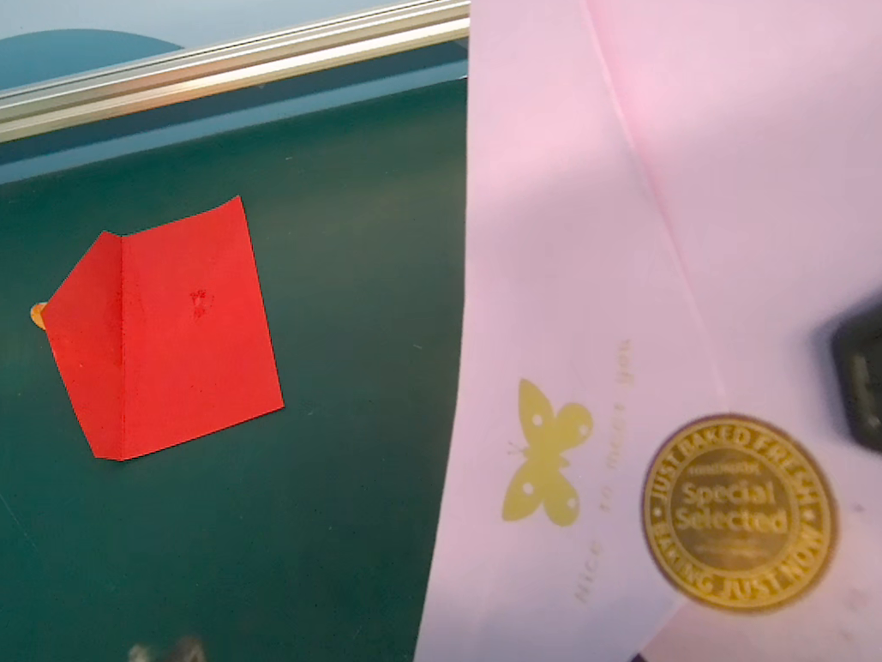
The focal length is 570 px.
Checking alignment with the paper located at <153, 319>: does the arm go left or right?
Left.
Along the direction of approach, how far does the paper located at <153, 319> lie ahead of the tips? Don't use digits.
Thirty-three centimetres.
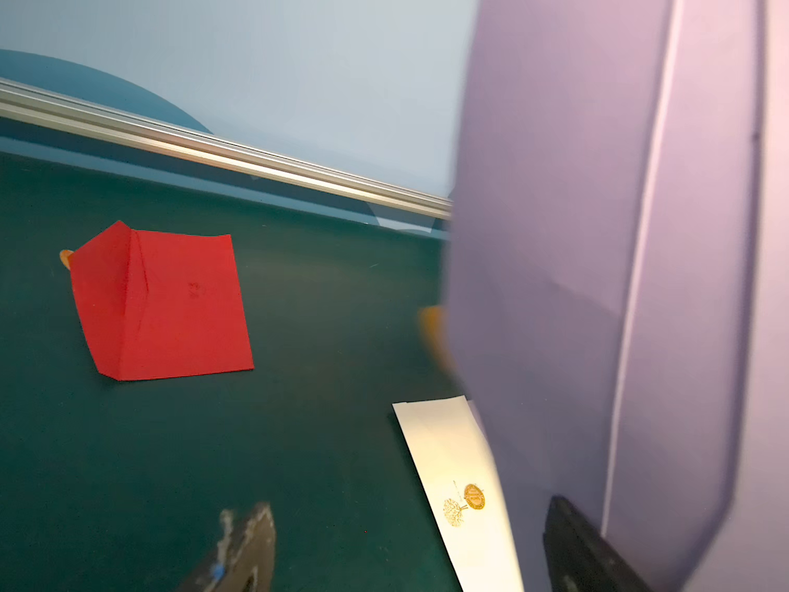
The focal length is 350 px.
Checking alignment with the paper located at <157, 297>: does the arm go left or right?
Left.
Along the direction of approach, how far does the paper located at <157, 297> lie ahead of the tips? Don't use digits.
Twenty-seven centimetres.
